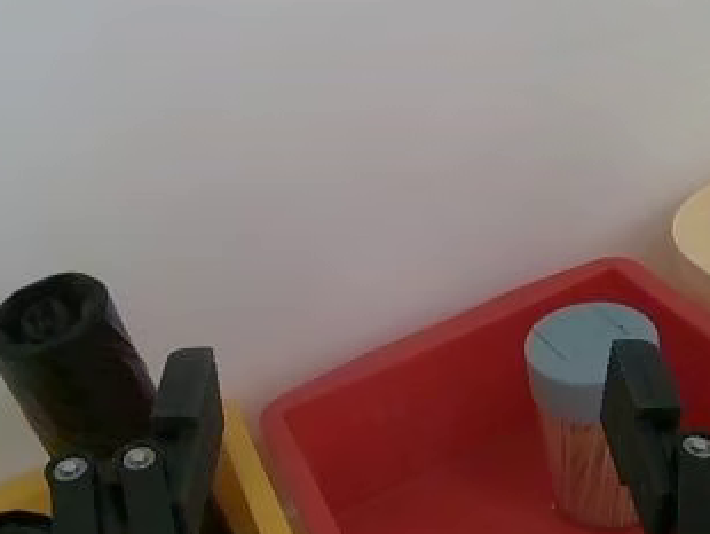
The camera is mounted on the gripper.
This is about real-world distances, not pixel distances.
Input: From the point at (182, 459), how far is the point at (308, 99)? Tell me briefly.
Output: Just about 225 mm.
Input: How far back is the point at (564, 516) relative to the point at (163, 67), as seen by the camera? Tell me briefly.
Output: 62 mm farther.
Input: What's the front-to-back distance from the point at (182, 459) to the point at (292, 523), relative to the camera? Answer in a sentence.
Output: I'd say 211 mm.
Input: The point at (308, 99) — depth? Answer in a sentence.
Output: The point at (308, 99) sits about 356 mm away.
